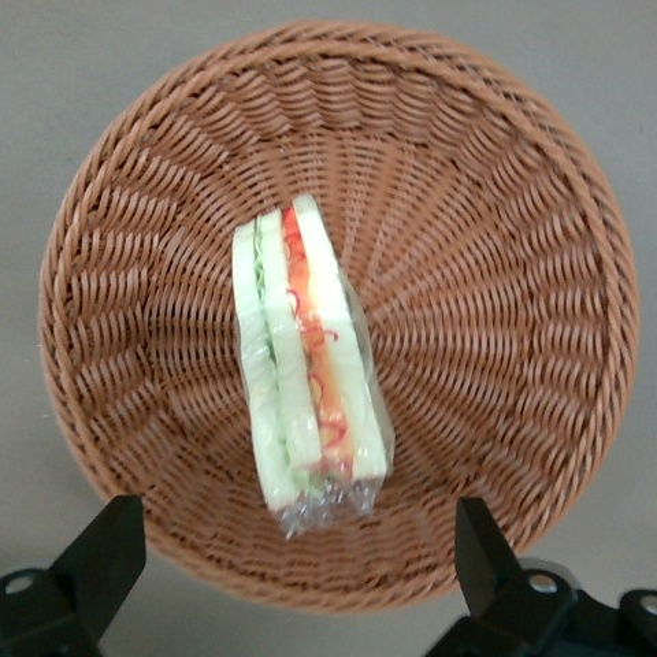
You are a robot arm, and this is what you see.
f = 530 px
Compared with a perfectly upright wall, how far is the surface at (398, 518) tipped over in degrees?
32
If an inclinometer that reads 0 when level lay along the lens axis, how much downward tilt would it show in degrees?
81
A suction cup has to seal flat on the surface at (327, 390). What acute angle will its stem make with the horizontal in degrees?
49
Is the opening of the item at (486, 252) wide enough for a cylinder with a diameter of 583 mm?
nope
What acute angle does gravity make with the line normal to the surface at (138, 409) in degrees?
61
